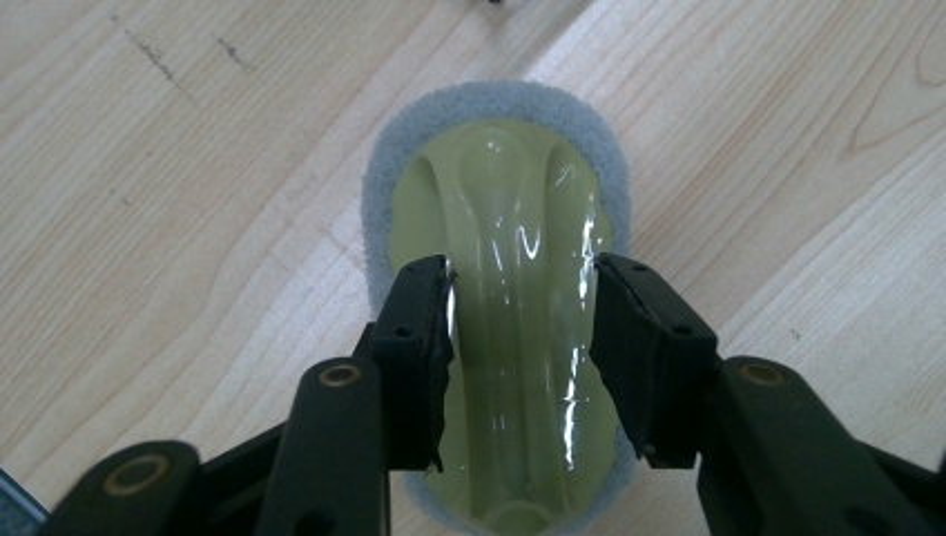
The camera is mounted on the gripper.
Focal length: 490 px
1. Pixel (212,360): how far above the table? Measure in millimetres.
0
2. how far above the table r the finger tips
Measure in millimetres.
48
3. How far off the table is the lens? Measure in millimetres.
161
